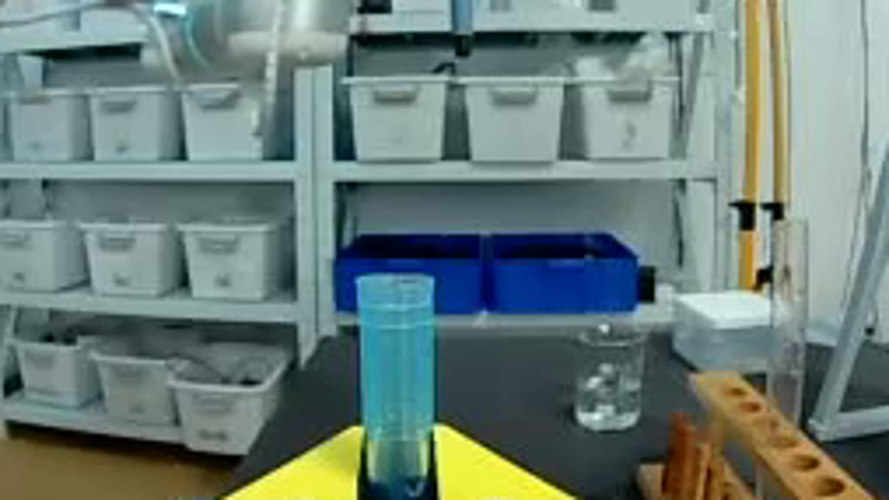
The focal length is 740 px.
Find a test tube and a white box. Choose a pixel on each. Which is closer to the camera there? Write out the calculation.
Test tube: pixel (393, 365), depth ≈ 10.5 cm
White box: pixel (393, 110), depth ≈ 201.9 cm
Comparison: 10.5 < 201.9
Closer: test tube
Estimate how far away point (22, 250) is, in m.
2.164
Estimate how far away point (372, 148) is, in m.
2.055
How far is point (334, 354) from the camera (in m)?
0.856
